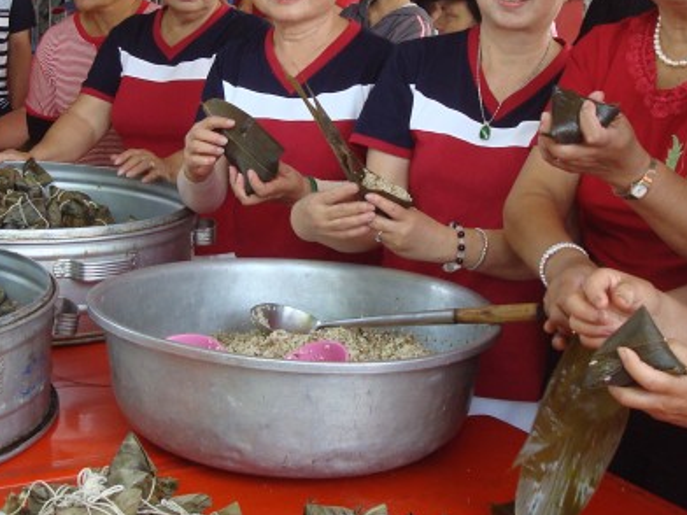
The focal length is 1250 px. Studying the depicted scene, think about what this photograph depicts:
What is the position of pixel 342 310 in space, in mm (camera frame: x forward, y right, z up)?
(1922, -1, -81)

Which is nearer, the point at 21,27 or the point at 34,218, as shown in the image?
the point at 34,218

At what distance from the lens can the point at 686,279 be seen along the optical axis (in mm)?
1861

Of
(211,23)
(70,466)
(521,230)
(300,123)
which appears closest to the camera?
(70,466)

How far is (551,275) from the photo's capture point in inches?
69.7

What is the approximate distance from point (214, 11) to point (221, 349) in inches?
55.3

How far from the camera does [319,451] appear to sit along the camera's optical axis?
1.48m

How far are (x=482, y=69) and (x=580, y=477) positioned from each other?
0.94 metres

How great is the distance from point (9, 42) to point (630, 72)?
2.63 m

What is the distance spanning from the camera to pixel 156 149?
9.35 feet

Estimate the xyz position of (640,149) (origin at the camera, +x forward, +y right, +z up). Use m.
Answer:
(1.63, 0.39, 0.14)

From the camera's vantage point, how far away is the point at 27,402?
1612mm

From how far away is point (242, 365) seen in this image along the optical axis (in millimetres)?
1417

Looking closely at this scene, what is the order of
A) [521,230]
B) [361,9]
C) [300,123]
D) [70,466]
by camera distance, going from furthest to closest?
[361,9], [300,123], [521,230], [70,466]

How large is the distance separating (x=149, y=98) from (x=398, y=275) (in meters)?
1.14

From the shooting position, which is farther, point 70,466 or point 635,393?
point 70,466

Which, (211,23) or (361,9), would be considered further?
(361,9)

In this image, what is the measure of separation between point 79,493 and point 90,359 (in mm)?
774

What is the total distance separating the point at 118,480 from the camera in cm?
133

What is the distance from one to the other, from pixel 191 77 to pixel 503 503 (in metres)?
1.52

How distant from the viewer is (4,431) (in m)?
1.58

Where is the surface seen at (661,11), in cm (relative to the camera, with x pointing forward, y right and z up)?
(193, 49, 38)

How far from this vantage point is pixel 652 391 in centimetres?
132
